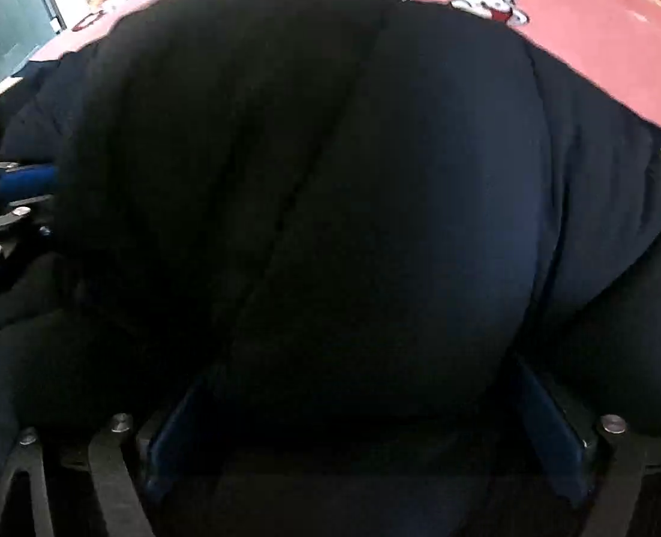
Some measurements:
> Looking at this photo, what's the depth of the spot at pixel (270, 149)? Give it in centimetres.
8.7 cm
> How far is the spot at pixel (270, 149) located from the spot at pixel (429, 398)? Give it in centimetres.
7.4 cm
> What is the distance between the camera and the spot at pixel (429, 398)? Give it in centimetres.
8.7 cm
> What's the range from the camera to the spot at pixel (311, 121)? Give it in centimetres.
8.4 cm
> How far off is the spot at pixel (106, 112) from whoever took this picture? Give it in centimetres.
9.3 cm
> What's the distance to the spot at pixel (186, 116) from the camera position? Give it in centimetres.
9.1 cm
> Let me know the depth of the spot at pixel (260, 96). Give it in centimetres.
8.6 cm
